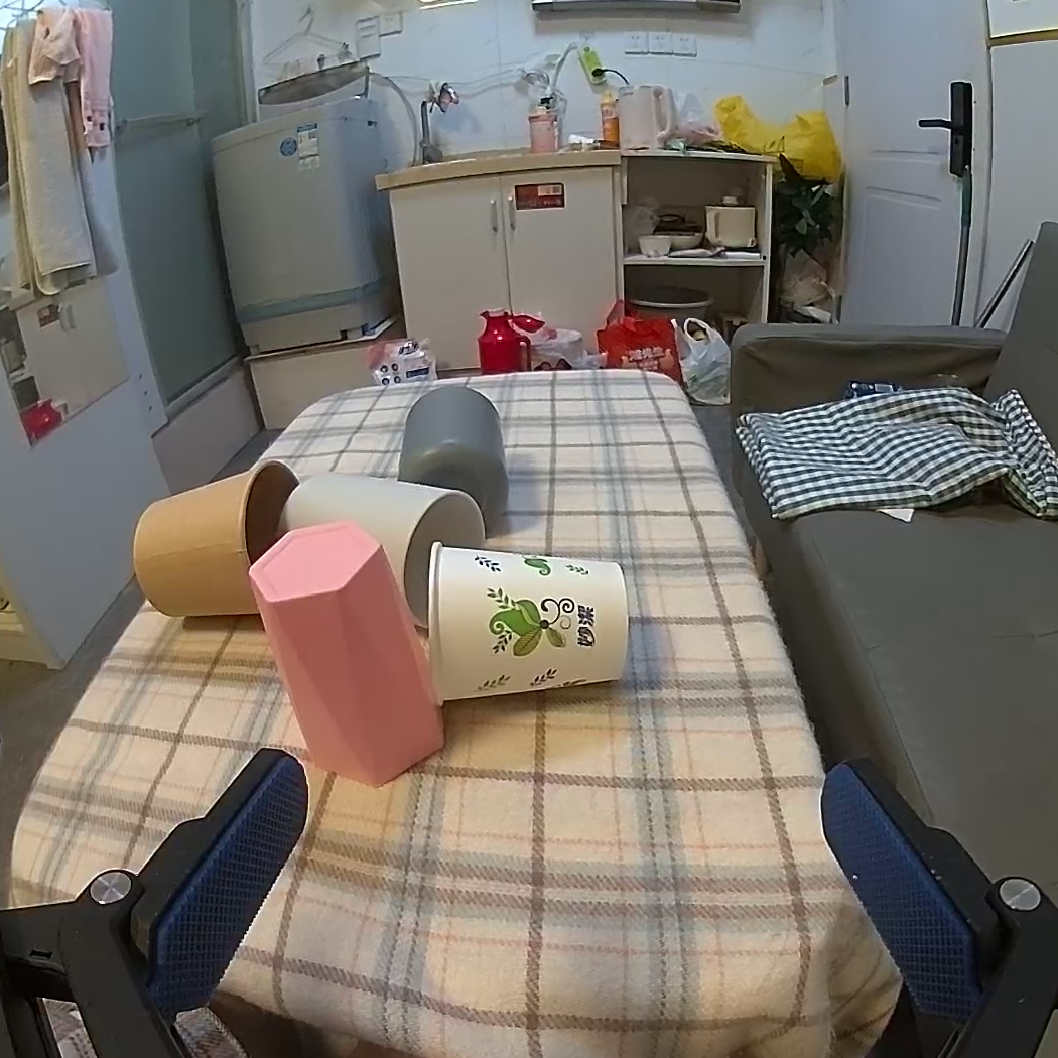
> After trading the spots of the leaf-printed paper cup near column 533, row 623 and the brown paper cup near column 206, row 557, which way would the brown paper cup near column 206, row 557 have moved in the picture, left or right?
Right.
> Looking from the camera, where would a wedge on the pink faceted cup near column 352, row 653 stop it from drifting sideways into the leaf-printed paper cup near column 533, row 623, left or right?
Right.
